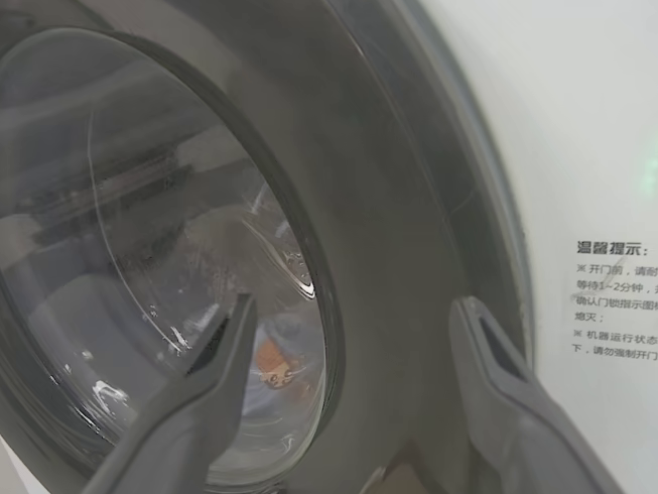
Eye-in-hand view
[request] Between the spot at pixel (525, 167) and the spot at pixel (352, 326), what's closest to the camera?
[reply] spot at pixel (525, 167)
[request] checking depth order, the spot at pixel (5, 37) or the spot at pixel (471, 96) nearer the camera?
[reply] spot at pixel (471, 96)
[request] What's the camera depth reading for the spot at pixel (528, 220), in inches?
[reply] 6.7
[request] Estimate the distance from the camera to the spot at pixel (429, 14). Give it in inches.
[reply] 6.3
[request] i need the depth for the spot at pixel (537, 236)
Give it in inches.
[reply] 6.7
[request] How far are the spot at pixel (525, 167) and the spot at pixel (5, 37) from each other, in inches?
[reply] 10.2
[request] How far would I have to move to get from the spot at pixel (528, 220) to the spot at pixel (352, 326) in a straight line, in inches?
[reply] 3.0
[request] Give the 3D distance separating the spot at pixel (429, 14) and the spot at pixel (537, 236). Give it in inches.
[reply] 3.3
